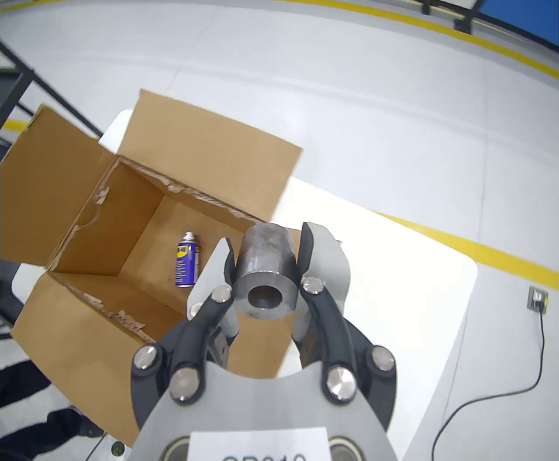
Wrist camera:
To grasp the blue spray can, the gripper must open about 44 millimeters.
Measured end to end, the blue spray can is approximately 112 millimeters.
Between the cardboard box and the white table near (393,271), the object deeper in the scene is the white table.
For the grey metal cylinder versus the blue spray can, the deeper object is the blue spray can.
